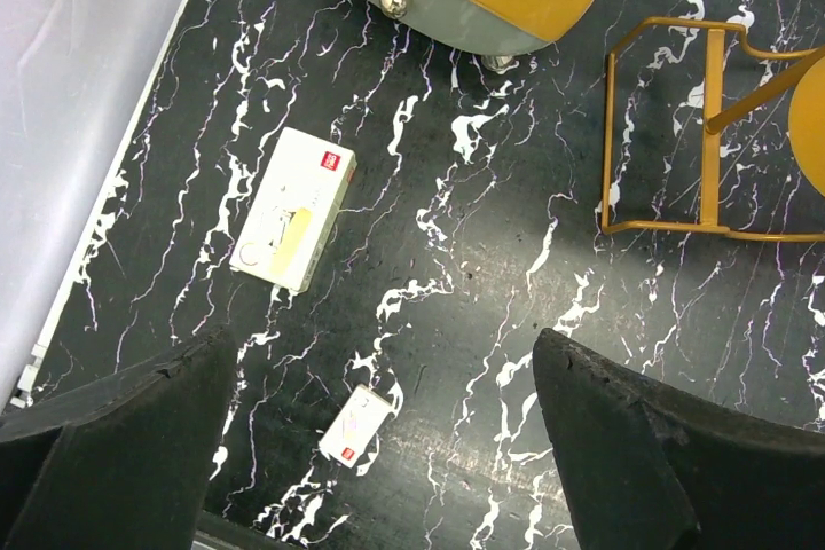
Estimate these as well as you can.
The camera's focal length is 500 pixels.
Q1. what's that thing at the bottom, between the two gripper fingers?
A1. a small white box

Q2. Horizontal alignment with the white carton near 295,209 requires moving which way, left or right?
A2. Left, judging by the image.

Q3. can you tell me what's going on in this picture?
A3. two dark gripper fingers reach over a black floor with white marble-like veins, where two pale boxes lie near a yellow metal frame.

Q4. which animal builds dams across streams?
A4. a beaver

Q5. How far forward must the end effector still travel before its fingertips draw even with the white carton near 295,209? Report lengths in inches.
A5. About 7.5 inches, forward only.

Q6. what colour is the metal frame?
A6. the metal frame is a mustard yellow-orange.

